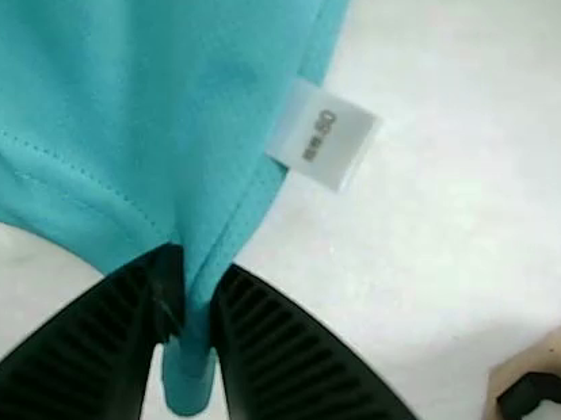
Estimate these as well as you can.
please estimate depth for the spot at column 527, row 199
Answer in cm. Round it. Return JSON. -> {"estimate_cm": 16}
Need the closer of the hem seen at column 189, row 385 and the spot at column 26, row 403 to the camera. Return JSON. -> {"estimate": "spot at column 26, row 403"}
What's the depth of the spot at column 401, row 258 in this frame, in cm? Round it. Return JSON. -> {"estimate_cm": 16}
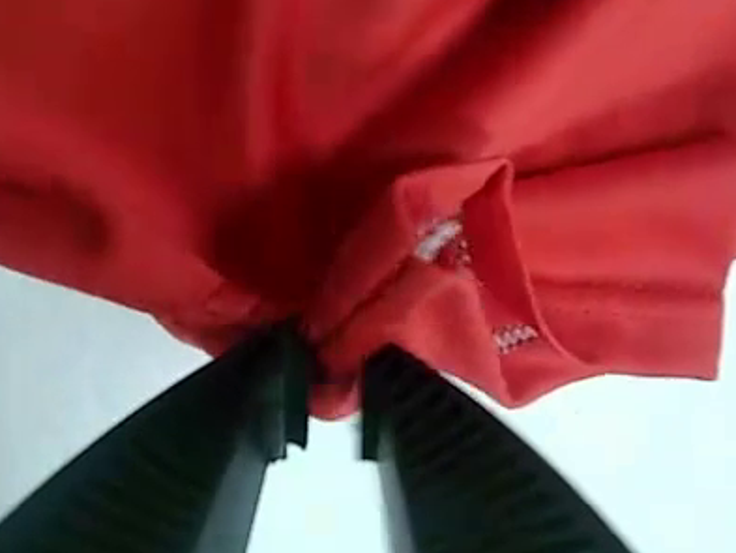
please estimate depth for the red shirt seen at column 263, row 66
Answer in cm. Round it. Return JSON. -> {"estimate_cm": 14}
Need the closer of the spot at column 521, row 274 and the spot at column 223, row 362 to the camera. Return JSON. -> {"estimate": "spot at column 223, row 362"}
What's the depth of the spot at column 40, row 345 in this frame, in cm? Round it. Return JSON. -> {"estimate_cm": 17}
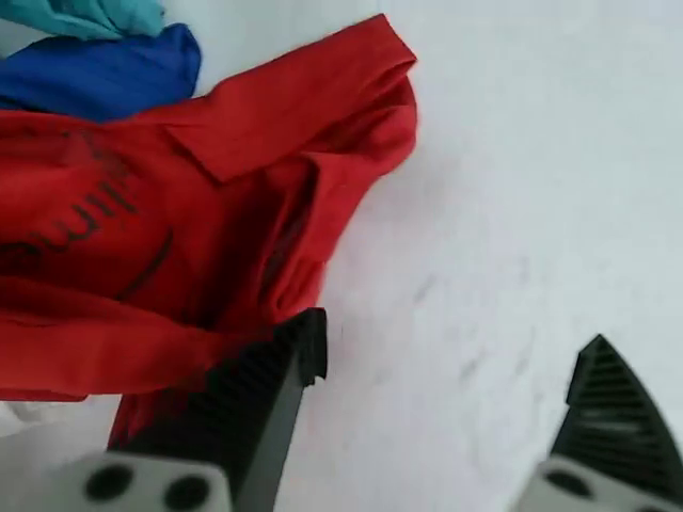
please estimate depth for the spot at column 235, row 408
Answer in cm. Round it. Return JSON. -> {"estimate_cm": 9}
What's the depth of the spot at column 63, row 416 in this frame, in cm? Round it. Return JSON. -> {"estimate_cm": 23}
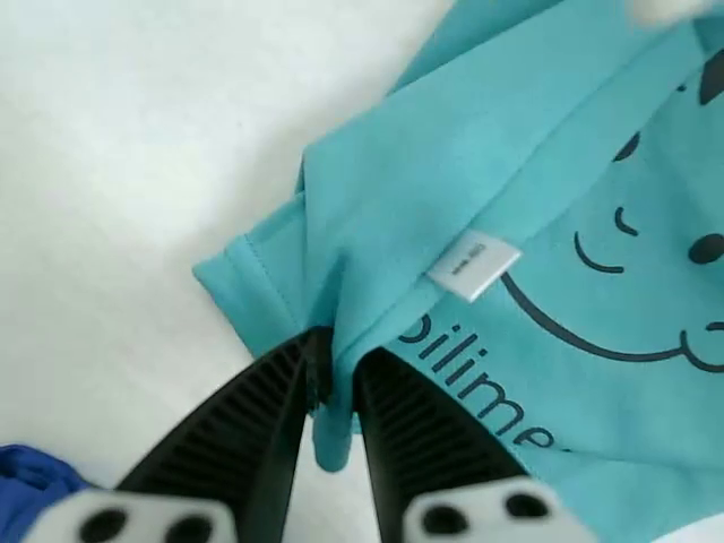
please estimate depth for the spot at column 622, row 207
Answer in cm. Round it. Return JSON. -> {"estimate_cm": 15}
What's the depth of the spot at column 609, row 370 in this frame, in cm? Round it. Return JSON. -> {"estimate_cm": 17}
